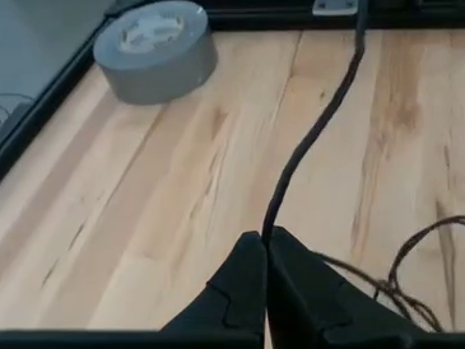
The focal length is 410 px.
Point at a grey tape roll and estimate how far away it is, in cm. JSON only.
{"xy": [156, 54], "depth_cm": 43.7}
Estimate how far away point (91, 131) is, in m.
0.455
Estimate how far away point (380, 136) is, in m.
0.363
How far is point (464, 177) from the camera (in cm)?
32.0
